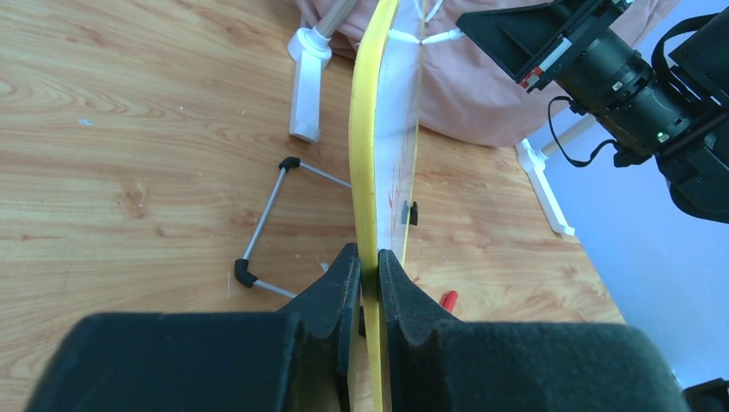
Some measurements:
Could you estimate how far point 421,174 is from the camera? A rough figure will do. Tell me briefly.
In this image, the depth of point 421,174 is roughly 54 cm.
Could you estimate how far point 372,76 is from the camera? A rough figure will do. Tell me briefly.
In this image, the depth of point 372,76 is roughly 9 cm.
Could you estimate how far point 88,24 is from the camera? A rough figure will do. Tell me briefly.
In this image, the depth of point 88,24 is roughly 34 cm.
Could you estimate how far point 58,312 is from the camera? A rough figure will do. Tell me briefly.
In this image, the depth of point 58,312 is roughly 22 cm.
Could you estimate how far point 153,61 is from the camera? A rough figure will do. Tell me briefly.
In this image, the depth of point 153,61 is roughly 37 cm.
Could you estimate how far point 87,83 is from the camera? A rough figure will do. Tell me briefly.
In this image, the depth of point 87,83 is roughly 31 cm.
